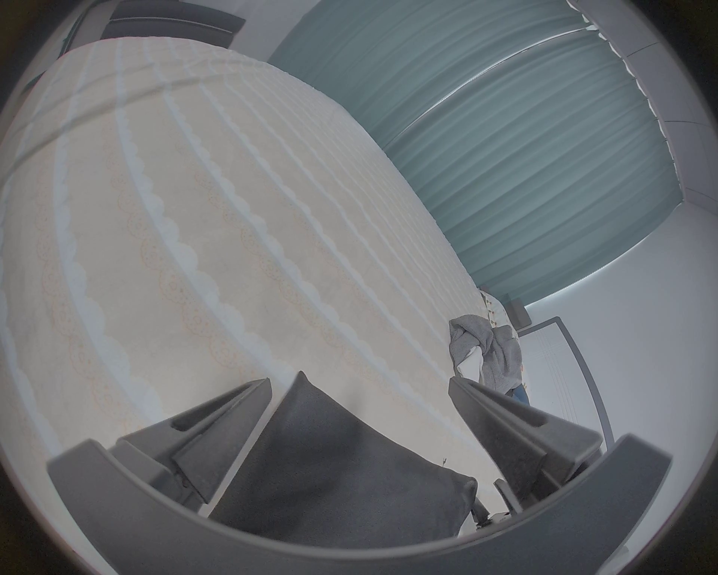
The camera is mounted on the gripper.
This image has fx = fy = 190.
Estimate the true distance between point (280, 234) and point (420, 178). Answer: 141.5 cm
If I drew a straight line from point (325, 314) to point (438, 428), how long would it be? Answer: 23.7 cm
Which object has the greater depth, point (274, 362) or point (420, 178)? Answer: point (420, 178)
please estimate depth for point (438, 428) Answer: 23.4 cm
Let me know the depth of point (359, 432). Answer: 14.0 cm
Pick the nearer of point (269, 367) and point (325, 314). Answer: point (269, 367)
the depth at point (280, 234)? Answer: 18.9 cm
